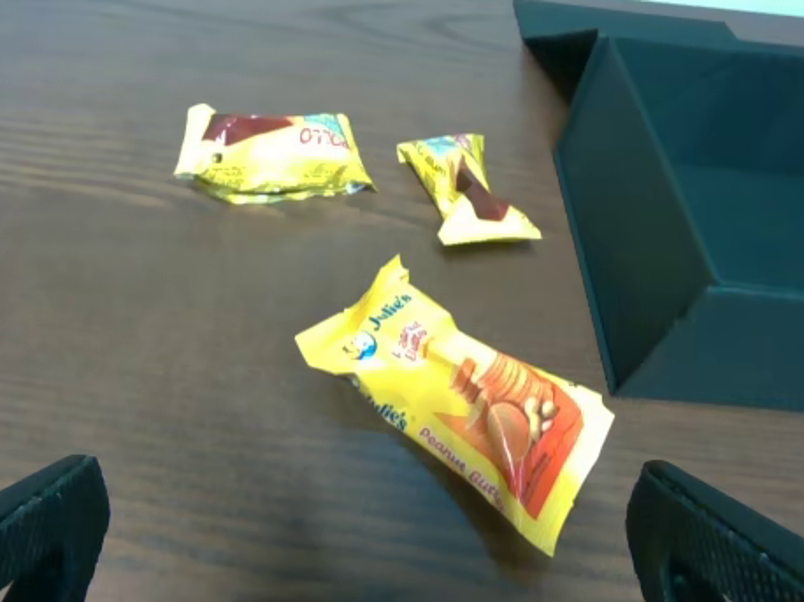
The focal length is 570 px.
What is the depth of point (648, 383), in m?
0.244
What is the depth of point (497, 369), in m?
0.214
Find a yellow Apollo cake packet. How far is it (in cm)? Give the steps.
Location: (260, 157)
Opposite edges: (181, 150), (360, 164)
Apparent size = √((360 − 181)² + (164 − 150)²) = 180 px
True size ≈ 9.5 cm
Depth = focal length × true size ÷ apparent size = 570 × 9.5 ÷ 180 = 30.1 cm
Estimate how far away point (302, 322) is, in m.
0.267
